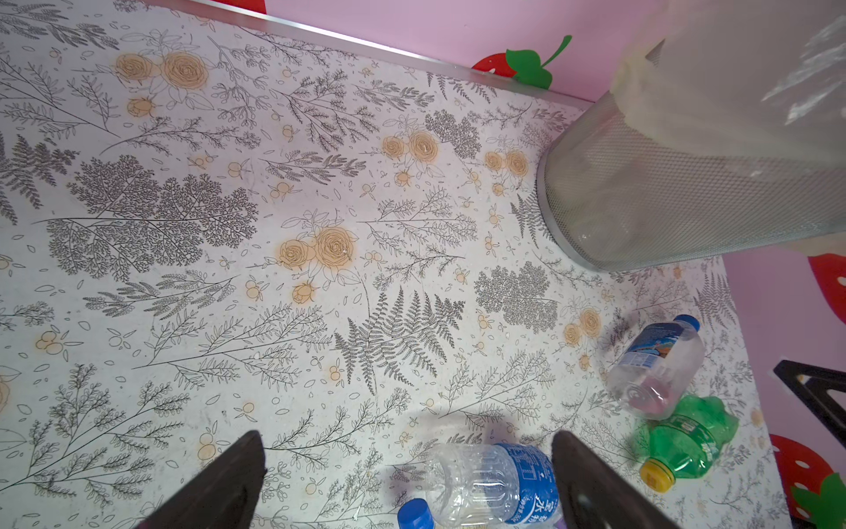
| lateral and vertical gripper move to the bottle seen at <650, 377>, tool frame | 0.299 metres right, 0.188 metres down. |
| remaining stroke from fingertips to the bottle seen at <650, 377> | 0.215 metres. |
